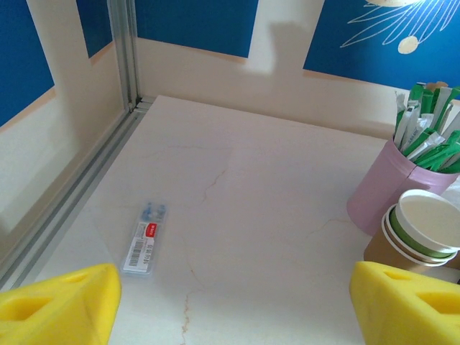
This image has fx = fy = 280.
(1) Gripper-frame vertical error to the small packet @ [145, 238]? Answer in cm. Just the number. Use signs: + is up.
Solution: -18.4
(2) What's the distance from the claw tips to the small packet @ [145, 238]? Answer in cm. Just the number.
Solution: 33.2
